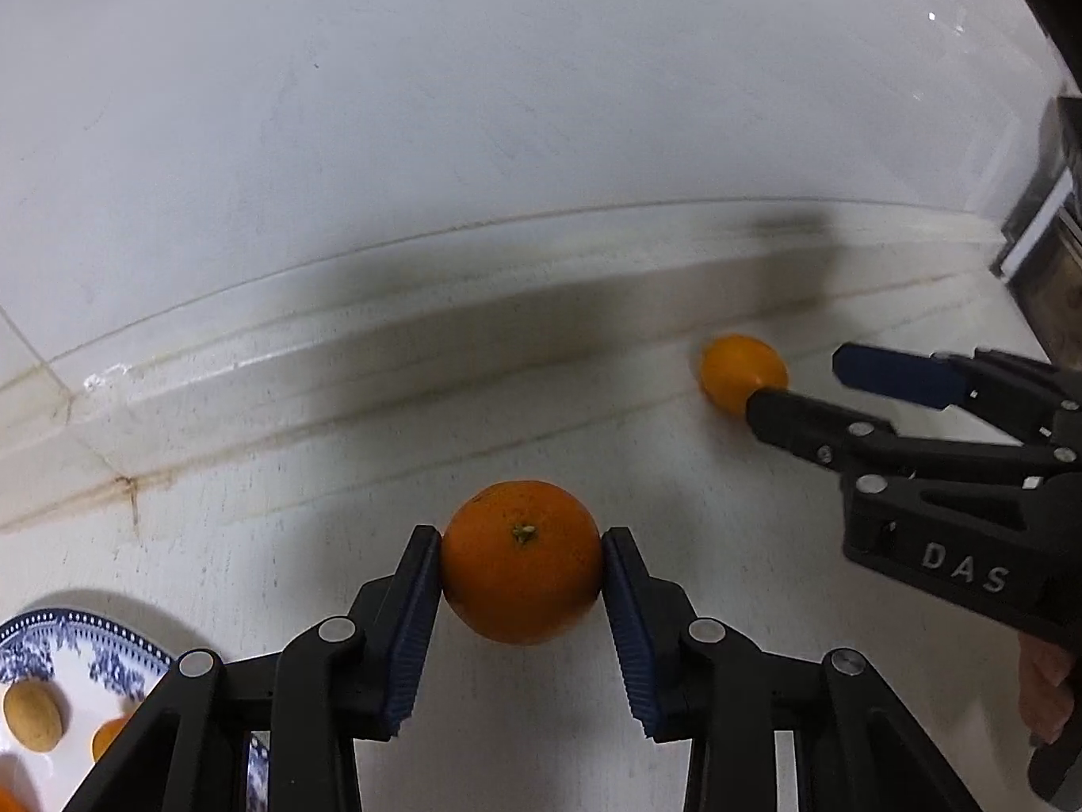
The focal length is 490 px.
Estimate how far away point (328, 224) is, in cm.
12.2
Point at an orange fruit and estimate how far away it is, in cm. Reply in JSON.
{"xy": [519, 558], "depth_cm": 9.9}
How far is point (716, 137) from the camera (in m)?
0.139
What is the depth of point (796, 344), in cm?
21.5
